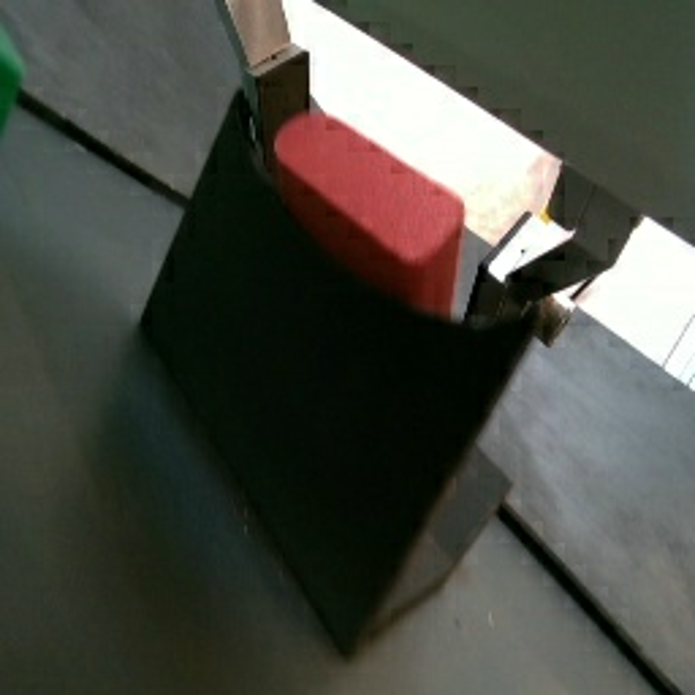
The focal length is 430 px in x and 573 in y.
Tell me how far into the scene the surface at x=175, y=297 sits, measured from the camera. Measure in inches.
6.0
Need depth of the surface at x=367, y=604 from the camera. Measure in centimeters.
10.2
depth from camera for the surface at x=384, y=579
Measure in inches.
4.0
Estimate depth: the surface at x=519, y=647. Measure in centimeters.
16.5
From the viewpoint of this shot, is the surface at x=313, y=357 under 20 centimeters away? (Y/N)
Y
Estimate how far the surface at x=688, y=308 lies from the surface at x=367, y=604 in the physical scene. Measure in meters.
0.509
